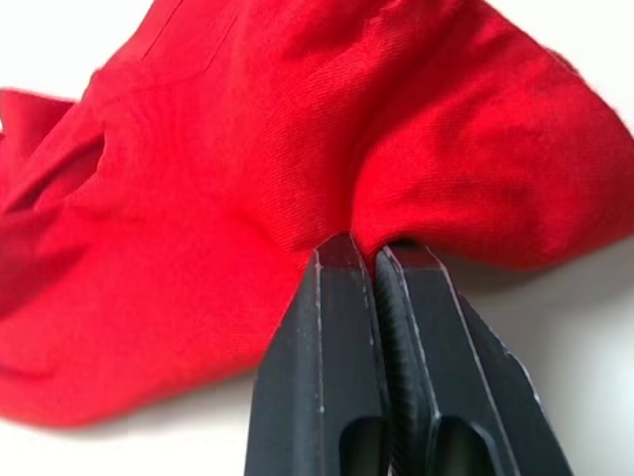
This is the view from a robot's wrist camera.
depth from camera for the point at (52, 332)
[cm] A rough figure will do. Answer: 15 cm
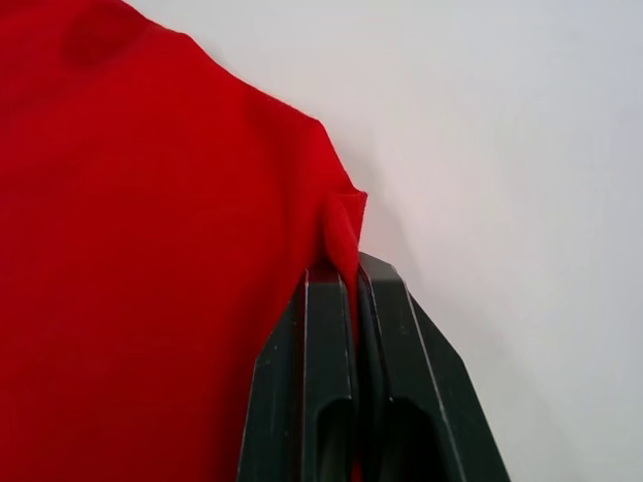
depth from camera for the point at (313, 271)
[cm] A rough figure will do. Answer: 8 cm
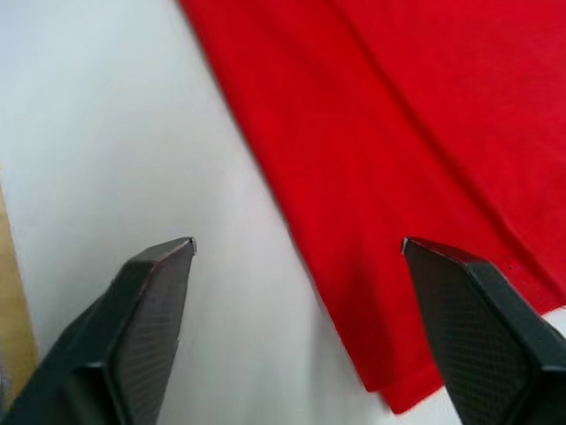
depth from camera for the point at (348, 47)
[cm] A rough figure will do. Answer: 16 cm
